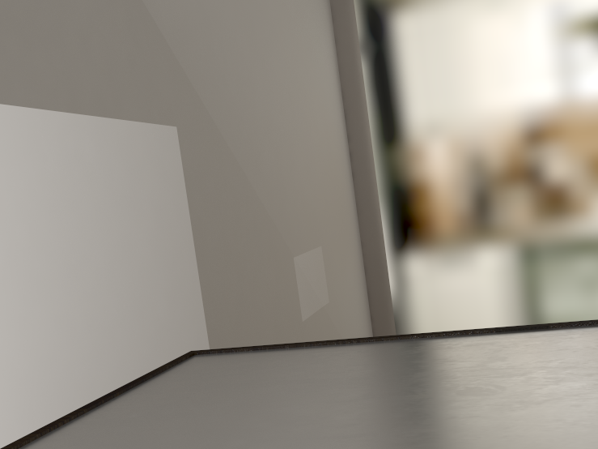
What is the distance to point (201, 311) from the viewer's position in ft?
7.71

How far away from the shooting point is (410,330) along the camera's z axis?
4475 millimetres

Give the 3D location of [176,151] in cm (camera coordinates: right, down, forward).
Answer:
(-39, -23, 232)

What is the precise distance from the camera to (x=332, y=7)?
4.52m

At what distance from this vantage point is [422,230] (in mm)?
4414

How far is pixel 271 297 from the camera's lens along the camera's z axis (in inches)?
116

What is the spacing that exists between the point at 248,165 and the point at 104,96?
990 millimetres

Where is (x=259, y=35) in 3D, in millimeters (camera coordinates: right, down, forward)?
(-174, -834, 3200)

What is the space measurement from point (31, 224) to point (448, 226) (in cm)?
313

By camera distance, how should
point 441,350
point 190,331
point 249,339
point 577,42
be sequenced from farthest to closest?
point 577,42
point 249,339
point 190,331
point 441,350

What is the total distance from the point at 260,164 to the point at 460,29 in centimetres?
191

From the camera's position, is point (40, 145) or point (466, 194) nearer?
point (40, 145)

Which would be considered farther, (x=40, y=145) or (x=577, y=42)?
(x=577, y=42)

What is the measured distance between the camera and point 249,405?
0.80m

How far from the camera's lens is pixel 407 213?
444 cm

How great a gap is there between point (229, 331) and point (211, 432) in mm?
1829

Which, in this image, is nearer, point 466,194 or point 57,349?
point 57,349

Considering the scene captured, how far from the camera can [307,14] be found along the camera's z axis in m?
4.00

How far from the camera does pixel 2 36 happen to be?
1611 mm

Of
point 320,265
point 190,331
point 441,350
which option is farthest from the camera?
point 320,265

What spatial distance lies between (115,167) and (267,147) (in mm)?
1224

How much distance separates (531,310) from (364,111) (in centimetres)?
159

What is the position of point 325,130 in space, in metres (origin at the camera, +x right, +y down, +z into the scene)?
(0.15, -0.53, 4.07)
